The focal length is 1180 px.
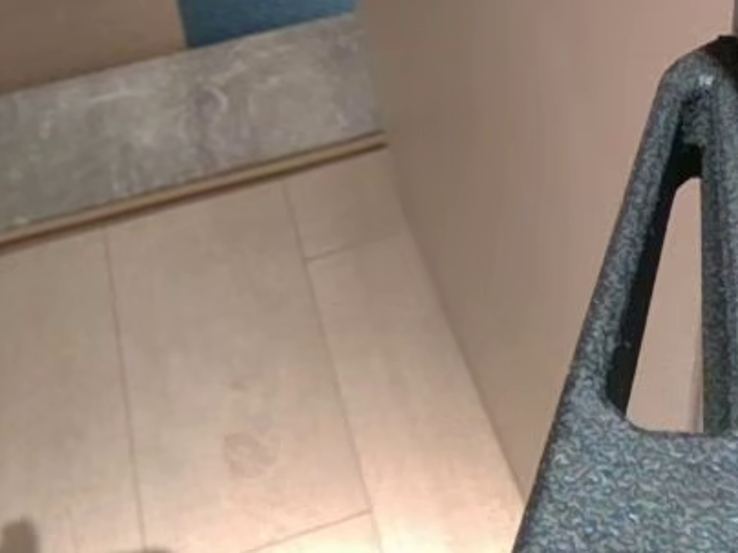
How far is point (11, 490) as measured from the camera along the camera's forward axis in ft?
4.00

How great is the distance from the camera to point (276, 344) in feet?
4.06

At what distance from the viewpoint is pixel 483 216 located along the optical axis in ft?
2.56

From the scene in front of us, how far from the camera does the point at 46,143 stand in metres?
1.43

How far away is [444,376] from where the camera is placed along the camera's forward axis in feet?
3.82

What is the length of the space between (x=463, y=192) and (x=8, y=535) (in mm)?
591

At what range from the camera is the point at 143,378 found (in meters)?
1.25

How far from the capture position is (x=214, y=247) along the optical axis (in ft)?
4.35

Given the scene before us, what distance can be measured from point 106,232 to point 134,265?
0.06 metres

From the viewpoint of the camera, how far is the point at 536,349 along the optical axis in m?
0.74

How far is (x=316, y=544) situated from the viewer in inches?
43.47

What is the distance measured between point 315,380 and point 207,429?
10.8cm

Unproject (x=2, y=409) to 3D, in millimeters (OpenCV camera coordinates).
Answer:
(-343, 123, 1271)

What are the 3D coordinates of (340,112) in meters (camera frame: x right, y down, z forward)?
(-0.030, -0.189, 1.377)

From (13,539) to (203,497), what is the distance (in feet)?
0.56

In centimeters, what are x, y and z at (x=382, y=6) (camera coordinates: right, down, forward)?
(1.1, -22.3, 97.6)
